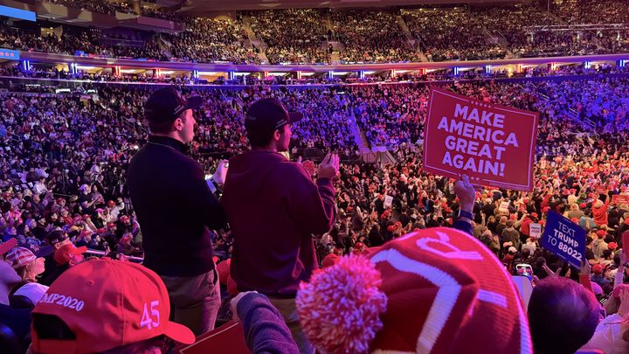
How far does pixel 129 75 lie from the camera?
33969 mm

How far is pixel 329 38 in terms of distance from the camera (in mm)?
45750

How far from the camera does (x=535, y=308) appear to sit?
1.71m

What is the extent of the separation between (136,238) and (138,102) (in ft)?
65.2

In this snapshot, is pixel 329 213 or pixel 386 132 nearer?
pixel 329 213

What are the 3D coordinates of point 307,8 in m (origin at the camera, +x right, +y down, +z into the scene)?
(-0.68, -15.35, 48.16)

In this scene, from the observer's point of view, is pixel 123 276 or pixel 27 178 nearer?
pixel 123 276

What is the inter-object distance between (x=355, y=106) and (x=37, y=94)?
18897 mm

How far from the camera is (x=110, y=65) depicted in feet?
107

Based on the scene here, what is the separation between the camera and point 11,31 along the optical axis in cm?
3020

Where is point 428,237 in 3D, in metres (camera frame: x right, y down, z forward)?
(0.22, 0.12, 1.03)

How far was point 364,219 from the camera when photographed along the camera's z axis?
11.7 metres

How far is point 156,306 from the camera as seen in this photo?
4.93 ft

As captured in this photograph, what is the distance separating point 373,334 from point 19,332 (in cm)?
202

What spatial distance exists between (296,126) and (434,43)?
71.3 ft

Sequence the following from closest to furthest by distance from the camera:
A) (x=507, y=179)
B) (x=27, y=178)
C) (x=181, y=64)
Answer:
(x=507, y=179) → (x=27, y=178) → (x=181, y=64)

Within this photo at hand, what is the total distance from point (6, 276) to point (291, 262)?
191cm

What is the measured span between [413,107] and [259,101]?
1277 inches

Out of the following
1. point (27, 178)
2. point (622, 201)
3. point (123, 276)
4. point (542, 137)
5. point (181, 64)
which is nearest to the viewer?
point (123, 276)

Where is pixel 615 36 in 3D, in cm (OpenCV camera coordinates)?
(2343, -1095, 4119)

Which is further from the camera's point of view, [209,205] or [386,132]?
[386,132]

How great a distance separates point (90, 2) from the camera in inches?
1470

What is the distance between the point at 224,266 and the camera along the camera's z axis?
3.72 m
